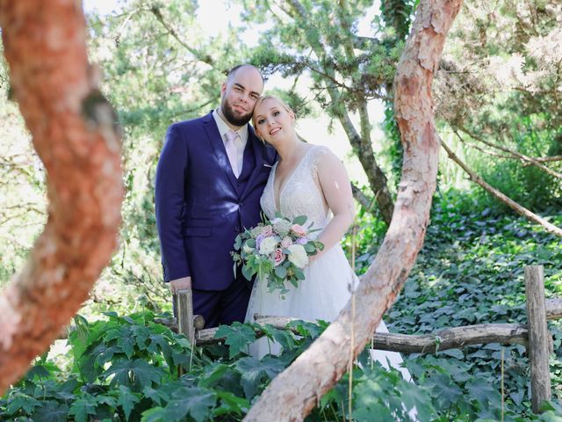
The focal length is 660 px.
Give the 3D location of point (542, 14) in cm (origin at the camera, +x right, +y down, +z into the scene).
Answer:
(242, -182, 610)

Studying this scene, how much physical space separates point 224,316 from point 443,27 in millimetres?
2279

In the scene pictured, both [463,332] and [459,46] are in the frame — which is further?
[459,46]

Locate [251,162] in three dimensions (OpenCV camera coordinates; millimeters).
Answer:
(-177, -293, 3961)

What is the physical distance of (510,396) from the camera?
4.37 m

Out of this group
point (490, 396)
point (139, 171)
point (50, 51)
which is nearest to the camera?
point (50, 51)

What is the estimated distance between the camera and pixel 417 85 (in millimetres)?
2340

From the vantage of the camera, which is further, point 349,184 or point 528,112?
point 528,112

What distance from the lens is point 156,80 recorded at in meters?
8.76

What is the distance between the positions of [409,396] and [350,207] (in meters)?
1.53

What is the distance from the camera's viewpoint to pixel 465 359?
5020 millimetres

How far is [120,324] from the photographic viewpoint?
3180 mm

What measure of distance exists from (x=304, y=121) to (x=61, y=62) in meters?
5.65

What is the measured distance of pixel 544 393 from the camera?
327 cm

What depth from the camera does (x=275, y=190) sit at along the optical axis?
384cm

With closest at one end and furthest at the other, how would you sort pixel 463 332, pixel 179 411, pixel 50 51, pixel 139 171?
pixel 50 51, pixel 179 411, pixel 463 332, pixel 139 171

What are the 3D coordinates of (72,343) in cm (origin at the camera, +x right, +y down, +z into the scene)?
(-98, 62, 310)

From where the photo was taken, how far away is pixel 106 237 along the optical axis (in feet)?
3.98

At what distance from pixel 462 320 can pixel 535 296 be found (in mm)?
2277

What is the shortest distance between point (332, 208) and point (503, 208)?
505 cm

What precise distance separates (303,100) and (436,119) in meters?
1.24

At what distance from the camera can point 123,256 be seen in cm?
750

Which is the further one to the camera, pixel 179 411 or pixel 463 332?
pixel 463 332
